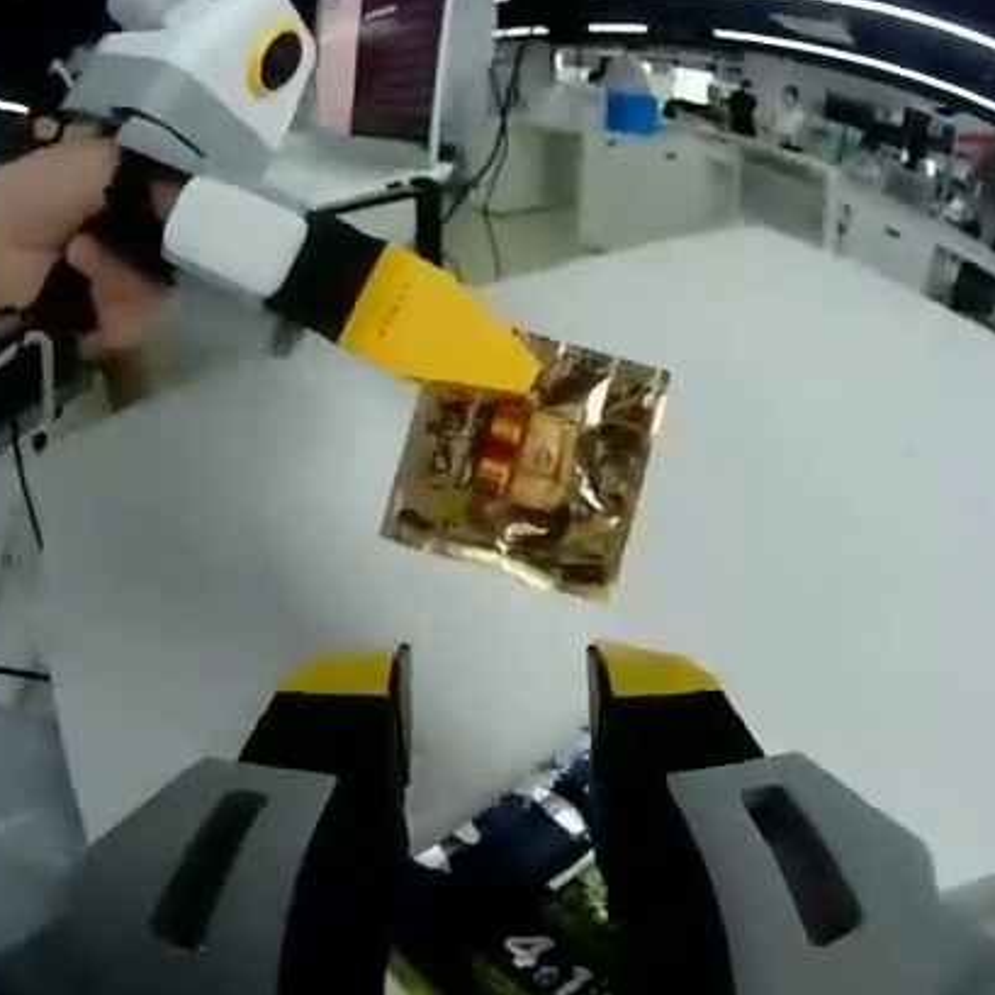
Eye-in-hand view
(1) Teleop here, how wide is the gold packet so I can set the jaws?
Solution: 63 millimetres
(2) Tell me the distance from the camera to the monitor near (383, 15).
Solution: 412 millimetres
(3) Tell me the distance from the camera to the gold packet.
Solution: 133 millimetres
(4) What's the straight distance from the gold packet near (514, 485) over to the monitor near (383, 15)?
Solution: 542 millimetres
